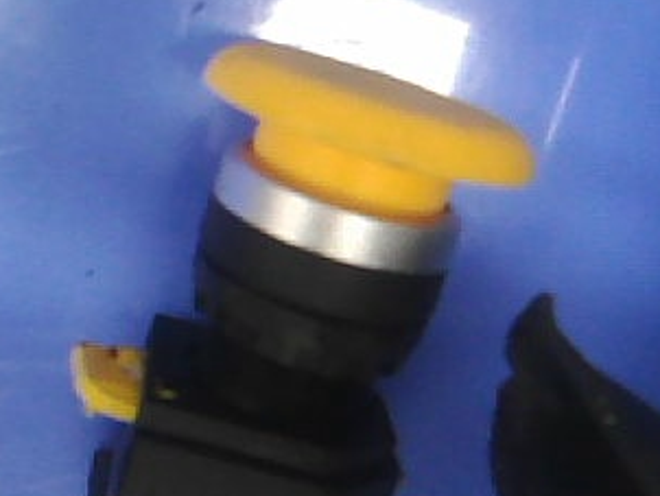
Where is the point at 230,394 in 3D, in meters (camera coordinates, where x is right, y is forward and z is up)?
(-0.011, 0.122, -0.017)

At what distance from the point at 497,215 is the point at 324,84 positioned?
4.7cm

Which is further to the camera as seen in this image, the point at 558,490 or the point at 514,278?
the point at 514,278

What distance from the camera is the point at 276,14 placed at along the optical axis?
0.456 ft

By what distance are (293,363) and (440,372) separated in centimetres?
3.9

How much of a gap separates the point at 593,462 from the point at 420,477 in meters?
0.057

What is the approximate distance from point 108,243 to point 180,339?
19 mm

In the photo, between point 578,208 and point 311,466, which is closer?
point 311,466

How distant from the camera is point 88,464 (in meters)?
0.149

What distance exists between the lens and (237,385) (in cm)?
12.2

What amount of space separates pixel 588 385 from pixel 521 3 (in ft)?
0.191

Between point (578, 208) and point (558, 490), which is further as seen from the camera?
point (578, 208)

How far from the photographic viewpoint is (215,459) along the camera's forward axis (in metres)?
0.119

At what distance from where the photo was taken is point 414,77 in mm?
143

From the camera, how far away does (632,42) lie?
0.481 ft

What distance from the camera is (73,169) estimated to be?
0.139m

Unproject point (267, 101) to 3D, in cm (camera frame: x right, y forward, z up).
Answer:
(-0.7, 11.2, 1.5)

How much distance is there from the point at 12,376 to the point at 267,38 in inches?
2.27

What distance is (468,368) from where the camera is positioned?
0.505ft

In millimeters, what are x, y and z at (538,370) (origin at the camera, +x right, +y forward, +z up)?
(22, 116, -13)

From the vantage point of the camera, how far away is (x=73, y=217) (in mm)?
141
